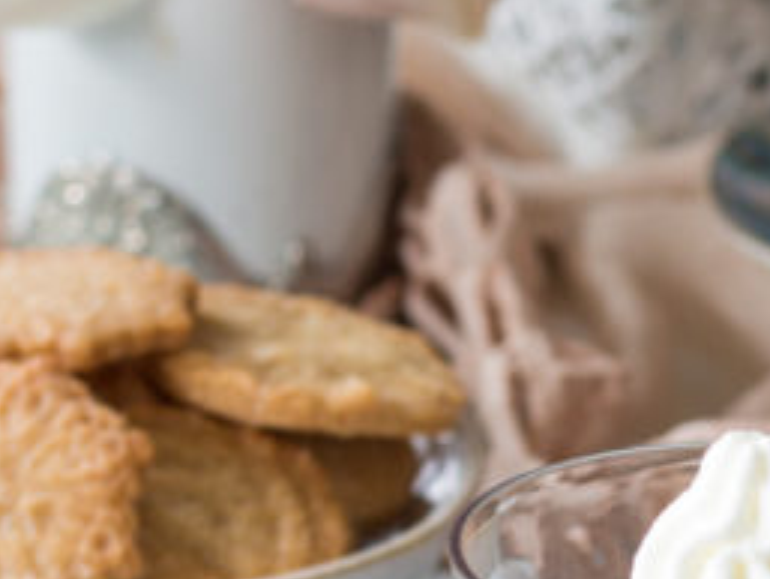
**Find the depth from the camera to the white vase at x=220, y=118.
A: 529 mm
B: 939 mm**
B

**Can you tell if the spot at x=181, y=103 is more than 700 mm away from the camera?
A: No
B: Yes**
B

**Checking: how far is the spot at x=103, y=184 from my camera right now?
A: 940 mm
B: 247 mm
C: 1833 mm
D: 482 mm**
A

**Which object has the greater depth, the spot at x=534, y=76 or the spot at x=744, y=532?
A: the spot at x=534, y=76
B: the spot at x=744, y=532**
A

